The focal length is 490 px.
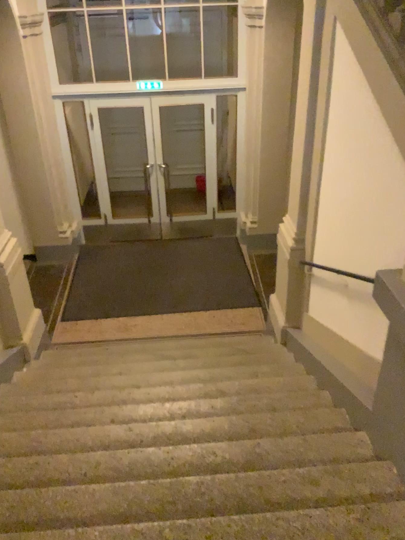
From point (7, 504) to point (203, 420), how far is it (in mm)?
1289

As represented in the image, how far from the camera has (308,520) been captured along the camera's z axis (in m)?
2.12

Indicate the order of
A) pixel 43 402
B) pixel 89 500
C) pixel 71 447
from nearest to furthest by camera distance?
pixel 89 500 < pixel 71 447 < pixel 43 402

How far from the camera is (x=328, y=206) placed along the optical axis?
3.78 metres

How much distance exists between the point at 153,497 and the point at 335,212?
2339 millimetres

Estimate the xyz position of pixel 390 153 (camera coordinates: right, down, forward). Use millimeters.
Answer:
(1033, -639, 2670)

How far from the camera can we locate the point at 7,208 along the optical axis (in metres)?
4.95

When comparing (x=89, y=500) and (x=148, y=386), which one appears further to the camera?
(x=148, y=386)

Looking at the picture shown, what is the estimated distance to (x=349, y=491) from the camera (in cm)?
233

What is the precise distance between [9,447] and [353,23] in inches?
133

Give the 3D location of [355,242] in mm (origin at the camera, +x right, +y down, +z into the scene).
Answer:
(1048, -187, 3320)

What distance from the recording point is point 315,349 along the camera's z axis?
425 centimetres

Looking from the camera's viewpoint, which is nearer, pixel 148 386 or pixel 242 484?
pixel 242 484

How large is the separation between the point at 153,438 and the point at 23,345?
91.2 inches

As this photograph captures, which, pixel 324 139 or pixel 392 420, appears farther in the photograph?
pixel 324 139

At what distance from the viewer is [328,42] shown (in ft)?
11.5

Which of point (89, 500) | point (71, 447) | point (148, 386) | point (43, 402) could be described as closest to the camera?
point (89, 500)

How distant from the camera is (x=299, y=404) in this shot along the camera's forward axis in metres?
3.38

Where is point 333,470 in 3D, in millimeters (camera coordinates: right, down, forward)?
(668, 1023, 2500)

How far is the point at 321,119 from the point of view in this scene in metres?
3.77

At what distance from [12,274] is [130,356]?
4.52 ft

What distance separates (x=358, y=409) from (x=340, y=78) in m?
2.18

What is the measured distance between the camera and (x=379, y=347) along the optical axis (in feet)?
10.1
